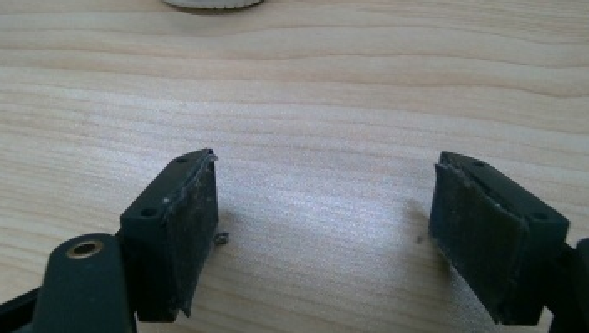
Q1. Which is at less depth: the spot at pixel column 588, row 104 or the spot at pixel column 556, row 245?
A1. spot at pixel column 556, row 245

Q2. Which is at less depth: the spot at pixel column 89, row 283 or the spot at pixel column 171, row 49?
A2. spot at pixel column 89, row 283

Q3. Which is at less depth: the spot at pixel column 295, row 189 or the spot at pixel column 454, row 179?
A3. spot at pixel column 454, row 179

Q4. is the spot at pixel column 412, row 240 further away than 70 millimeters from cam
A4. yep

